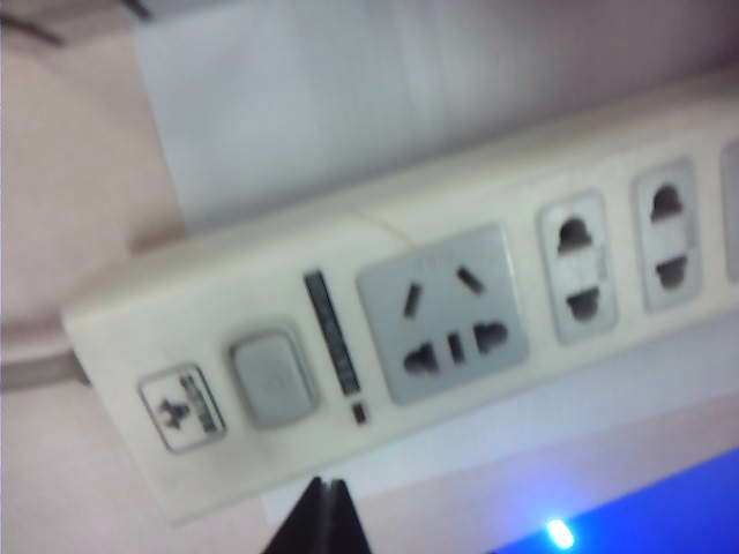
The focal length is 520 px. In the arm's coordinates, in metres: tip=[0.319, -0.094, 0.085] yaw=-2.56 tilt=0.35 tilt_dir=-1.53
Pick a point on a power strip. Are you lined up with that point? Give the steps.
Power strip: at (255, 352)
Going straight down, the gripper lands at: (319, 426)
Offset right in the picture ≈ -0.014 m
Offset up in the picture ≈ 0.019 m
Picture right, in the arm's axes = (cos(yaw), sin(yaw)) = (cos(-2.56), sin(-2.56)) = (-0.836, -0.549)
Picture up, in the arm's axes = (-sin(yaw), cos(yaw)) = (0.549, -0.836)
Move = offset right × picture right + offset up × picture up = -0.014 × (-0.836, -0.549) + 0.019 × (0.549, -0.836) = (0.022, -0.008) m
New position = tip + move = (0.319, -0.094) + (0.022, -0.008) = (0.341, -0.102) m
Distance to move = √(0.022² + (-0.008)²) = 0.023 m
Lined up (within 0.02 m)? 0.023 ≥ 0.02, so no
